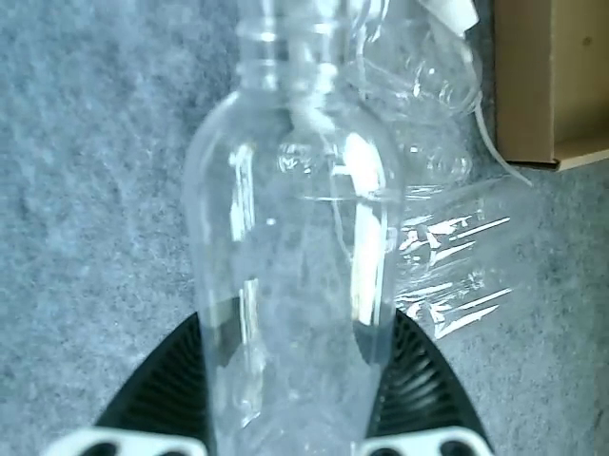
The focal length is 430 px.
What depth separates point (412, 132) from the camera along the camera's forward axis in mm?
244

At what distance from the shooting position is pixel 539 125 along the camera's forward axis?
24.6 centimetres

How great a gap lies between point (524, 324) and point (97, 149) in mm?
305

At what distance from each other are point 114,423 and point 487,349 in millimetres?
286

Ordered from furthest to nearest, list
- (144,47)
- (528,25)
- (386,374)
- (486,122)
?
(486,122), (528,25), (144,47), (386,374)

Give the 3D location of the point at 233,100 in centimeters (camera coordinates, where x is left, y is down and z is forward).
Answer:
(3.4, -5.3, 17.7)

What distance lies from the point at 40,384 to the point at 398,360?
6.13 inches

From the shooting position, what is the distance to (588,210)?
1.108 ft

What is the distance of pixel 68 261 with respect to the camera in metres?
0.173

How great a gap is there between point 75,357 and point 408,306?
0.179 meters

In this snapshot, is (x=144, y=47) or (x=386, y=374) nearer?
(x=386, y=374)

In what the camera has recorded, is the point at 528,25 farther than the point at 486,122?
No

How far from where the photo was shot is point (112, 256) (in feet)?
0.594

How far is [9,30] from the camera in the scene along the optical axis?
0.151 meters

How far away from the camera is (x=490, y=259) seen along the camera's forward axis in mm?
293

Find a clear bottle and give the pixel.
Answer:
(286, 218)

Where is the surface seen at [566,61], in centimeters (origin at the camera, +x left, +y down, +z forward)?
(-17.4, -11.6, 29.7)

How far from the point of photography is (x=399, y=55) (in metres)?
0.230
